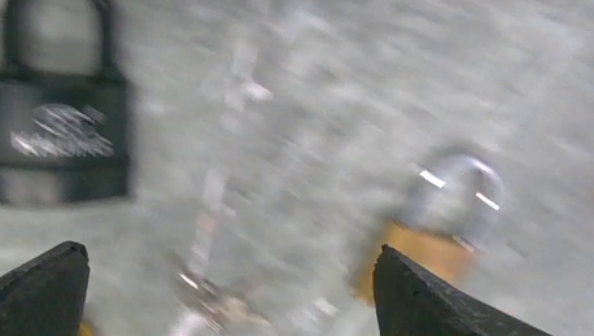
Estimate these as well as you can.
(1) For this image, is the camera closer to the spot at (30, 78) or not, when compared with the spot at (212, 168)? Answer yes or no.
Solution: yes
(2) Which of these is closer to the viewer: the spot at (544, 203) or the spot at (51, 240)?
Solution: the spot at (51, 240)
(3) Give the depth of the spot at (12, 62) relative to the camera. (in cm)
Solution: 20.0 cm
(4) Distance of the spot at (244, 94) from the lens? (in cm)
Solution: 25.2 cm
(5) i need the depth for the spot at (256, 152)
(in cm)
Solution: 26.6 cm
